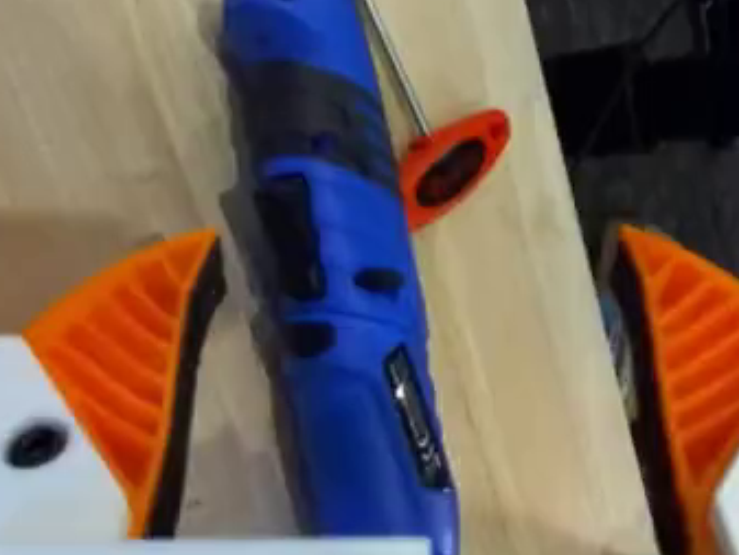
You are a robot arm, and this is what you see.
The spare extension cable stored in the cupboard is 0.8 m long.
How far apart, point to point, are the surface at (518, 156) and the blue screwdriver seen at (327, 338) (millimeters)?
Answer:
161 mm.
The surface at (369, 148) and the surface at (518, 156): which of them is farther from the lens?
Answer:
The surface at (518, 156).
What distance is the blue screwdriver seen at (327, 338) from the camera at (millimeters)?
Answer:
216 mm.
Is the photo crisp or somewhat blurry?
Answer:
Somewhat blurry
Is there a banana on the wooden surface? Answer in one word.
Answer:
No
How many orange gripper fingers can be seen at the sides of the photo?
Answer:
Two
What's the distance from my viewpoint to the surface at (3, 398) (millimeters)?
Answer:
131 mm.
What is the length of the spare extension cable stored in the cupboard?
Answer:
0.8 m
